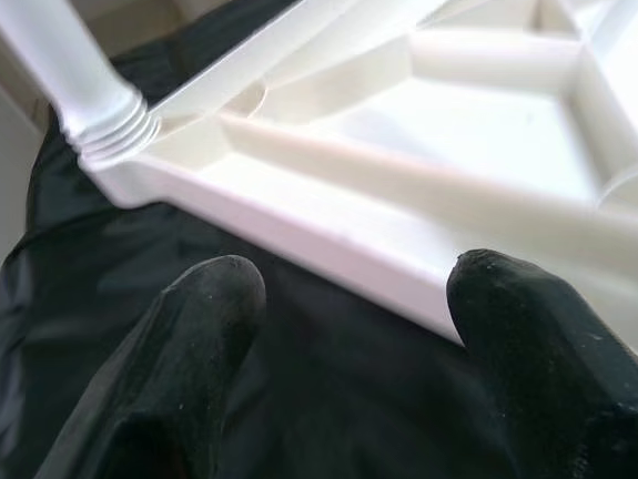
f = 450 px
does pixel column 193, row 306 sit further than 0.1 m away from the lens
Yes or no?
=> no
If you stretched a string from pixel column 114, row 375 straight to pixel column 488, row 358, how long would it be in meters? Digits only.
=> 0.061
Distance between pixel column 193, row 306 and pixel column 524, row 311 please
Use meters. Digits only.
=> 0.053
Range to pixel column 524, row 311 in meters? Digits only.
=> 0.070
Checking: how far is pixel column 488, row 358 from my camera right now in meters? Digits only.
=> 0.079
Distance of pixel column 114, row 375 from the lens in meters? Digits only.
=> 0.060
